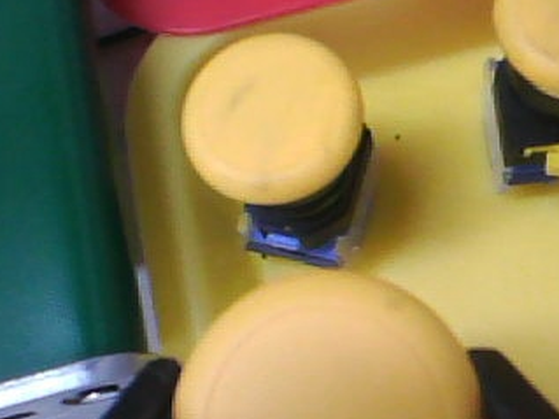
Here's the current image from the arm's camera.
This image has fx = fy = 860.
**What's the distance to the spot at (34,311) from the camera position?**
~0.178 m

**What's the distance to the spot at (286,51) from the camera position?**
~0.180 m

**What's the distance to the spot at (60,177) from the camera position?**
~0.187 m

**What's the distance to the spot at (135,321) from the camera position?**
~0.182 m

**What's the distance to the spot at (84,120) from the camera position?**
~0.195 m

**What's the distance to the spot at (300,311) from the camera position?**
~0.100 m

